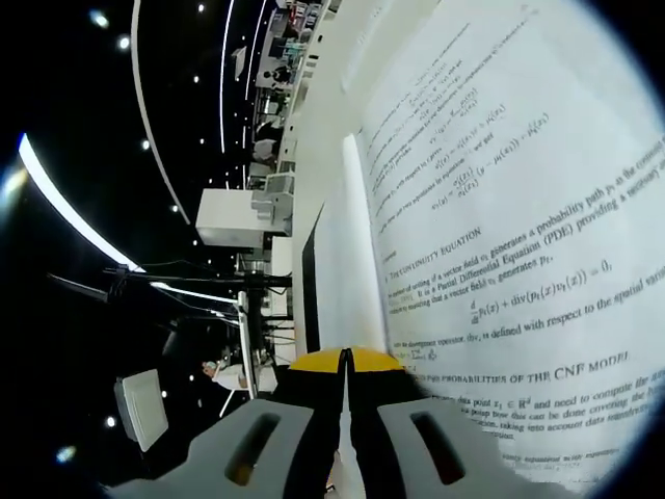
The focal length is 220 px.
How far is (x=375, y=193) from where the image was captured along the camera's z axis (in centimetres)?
11.6

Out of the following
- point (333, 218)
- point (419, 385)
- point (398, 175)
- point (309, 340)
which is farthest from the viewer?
point (309, 340)

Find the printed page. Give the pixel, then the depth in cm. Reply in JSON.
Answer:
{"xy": [499, 207], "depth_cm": 4.7}

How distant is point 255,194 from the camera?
3529 mm

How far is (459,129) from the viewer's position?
58 millimetres

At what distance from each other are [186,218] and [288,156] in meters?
2.665

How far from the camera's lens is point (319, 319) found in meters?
0.265

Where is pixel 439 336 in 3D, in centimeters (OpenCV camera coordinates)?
(3.3, 2.8, 6.6)

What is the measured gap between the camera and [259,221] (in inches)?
158.05

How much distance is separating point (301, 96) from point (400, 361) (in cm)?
292.9

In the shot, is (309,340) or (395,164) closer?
(395,164)

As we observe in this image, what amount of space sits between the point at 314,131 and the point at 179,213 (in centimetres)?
418.8

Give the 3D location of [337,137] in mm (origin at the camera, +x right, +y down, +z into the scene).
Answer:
(-5, -144, 244)

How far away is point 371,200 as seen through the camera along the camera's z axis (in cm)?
12.2

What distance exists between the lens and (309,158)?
1.438 feet

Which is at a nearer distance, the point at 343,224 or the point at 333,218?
the point at 343,224

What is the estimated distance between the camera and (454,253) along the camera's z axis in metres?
0.062

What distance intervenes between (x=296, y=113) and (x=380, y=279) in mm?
2588
